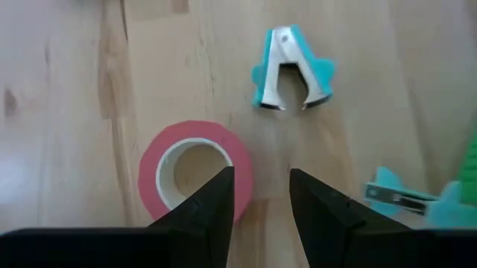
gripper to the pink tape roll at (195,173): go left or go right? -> Looks like left.
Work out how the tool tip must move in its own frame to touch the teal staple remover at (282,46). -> Head 1.4 centimetres to the right, 5.7 centimetres up and 5.3 centimetres forward.
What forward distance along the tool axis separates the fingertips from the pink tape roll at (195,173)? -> Around 3.6 centimetres to go.
